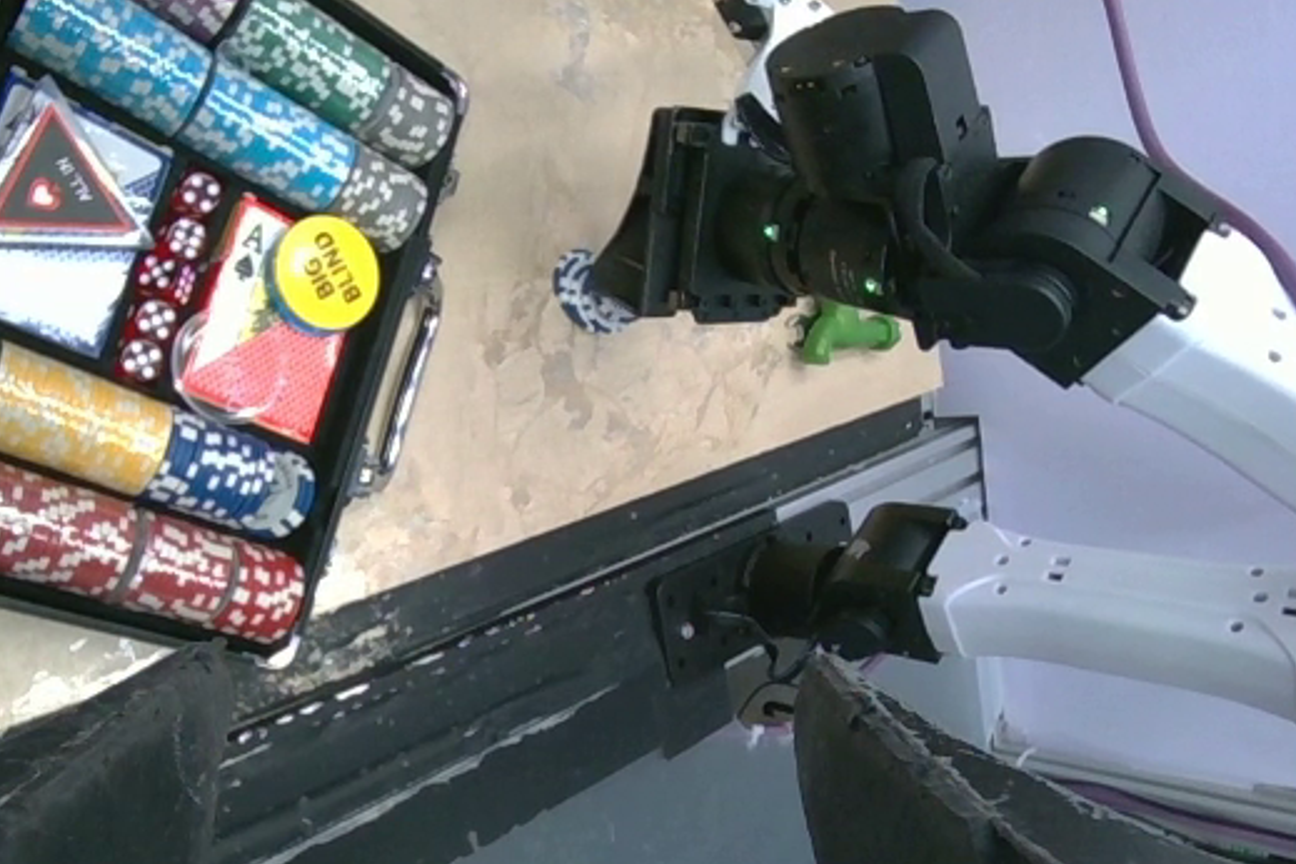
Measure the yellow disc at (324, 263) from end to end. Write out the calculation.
Real span ~ 5.2 cm
Opposite edges: (324, 216), (324, 333)
Span in the image = 333 - 216 = 117 px
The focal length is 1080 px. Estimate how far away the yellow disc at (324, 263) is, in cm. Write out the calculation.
Depth = focal length * real span / span in the image = 1080 * 5.2 / 117 = 48.0 cm
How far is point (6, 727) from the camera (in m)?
0.43
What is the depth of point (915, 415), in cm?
86.1
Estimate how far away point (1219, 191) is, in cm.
71.4
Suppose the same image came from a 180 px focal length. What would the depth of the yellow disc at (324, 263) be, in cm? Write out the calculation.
Depth = focal length * real span / span in the image = 180 * 5.2 / 117 = 8.0 cm
